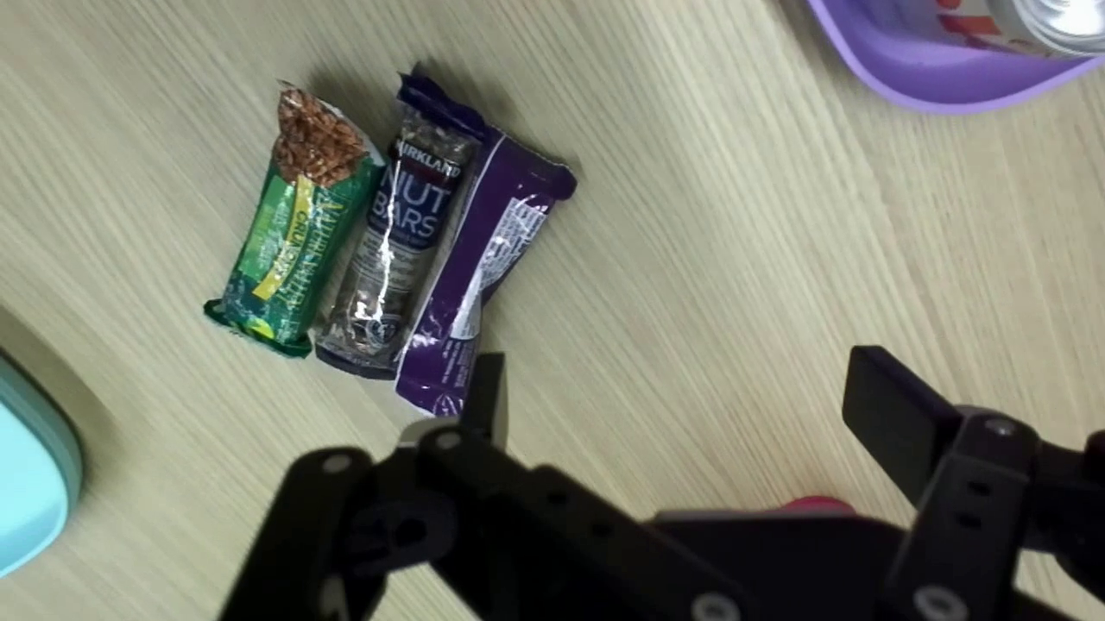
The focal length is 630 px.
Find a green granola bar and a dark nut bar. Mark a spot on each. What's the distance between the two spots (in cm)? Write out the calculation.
Green granola bar: at (289, 249), depth ≈ 28.2 cm
Dark nut bar: at (401, 232), depth ≈ 28.2 cm
Difference in the image plane ≈ 5.1 cm
Depth difference = 28.2 − 28.2 = 0.0 cm
Distance = √(difference in the image plane² + depth difference²) = √(5.1² + 0.0²) = 5.1 cm
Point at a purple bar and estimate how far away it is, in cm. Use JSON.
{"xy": [489, 259], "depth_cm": 28.7}
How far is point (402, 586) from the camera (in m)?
0.40
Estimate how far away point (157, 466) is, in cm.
37.4
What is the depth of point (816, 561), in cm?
8.9
